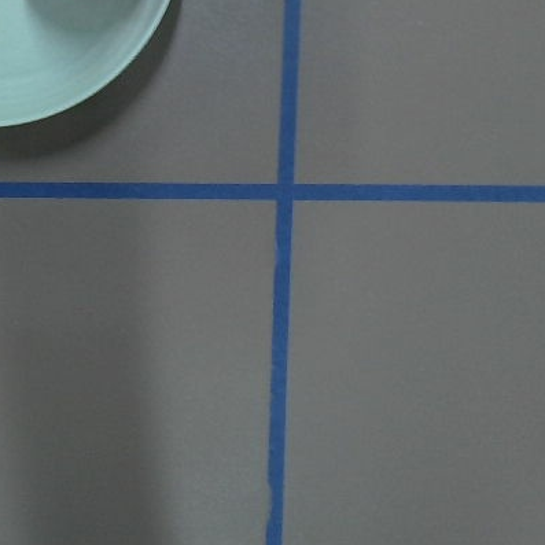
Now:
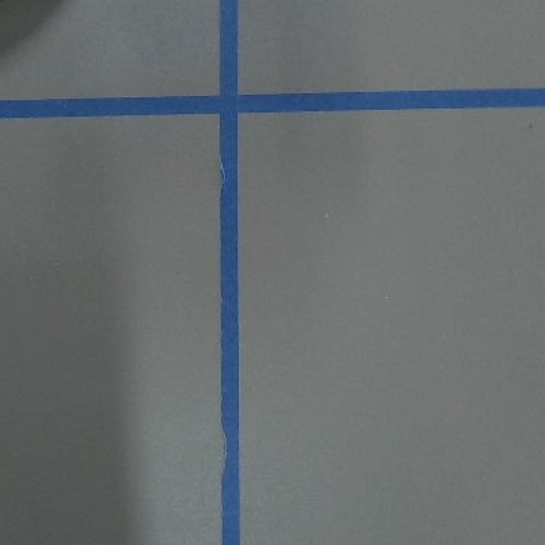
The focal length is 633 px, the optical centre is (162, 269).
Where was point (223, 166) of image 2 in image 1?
[278, 248]
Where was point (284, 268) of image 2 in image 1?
[332, 341]
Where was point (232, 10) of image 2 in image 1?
[291, 108]
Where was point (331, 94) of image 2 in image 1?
[378, 186]
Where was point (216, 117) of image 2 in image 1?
[273, 203]
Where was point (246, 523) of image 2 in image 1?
out of view
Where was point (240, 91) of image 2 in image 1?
[296, 181]
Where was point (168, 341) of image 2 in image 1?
[224, 403]
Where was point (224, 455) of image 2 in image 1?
[272, 508]
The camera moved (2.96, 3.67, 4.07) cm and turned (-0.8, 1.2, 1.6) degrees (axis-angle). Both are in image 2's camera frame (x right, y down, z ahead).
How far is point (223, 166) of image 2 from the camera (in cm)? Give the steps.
Match in image 1: (278, 248)
Lens distortion: small
Without the rotation = (278, 248) rotated by (0.8, -1.2, -1.6) degrees = (264, 236)
Shift in y = 236 - 166 = 70 px
Pixels from centre = 236 - 269 = -33 px
Depth = (focal length * move down - pixels from centre * move ahead) / shift = (633 * 3.67 - (-33) * 4.07) / 70 = (2323.11 - (-134.31)) / 70 = 2457.42 / 70 = 35.1 cm
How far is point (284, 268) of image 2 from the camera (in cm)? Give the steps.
Match in image 1: (332, 341)
Lens distortion: small
Without the rotation = (332, 341) rotated by (0.8, -1.2, -1.6) degrees = (319, 327)
Shift in y = 327 - 268 = 59 px
Pixels from centre = 327 - 269 = 58 px
Depth = (focal length * move down - pixels from centre * move ahead) / shift = (633 * 3.67 - 58 * 4.07) / 59 = (2323.11 - 236.06) / 59 = 2087.05 / 59 = 35.4 cm
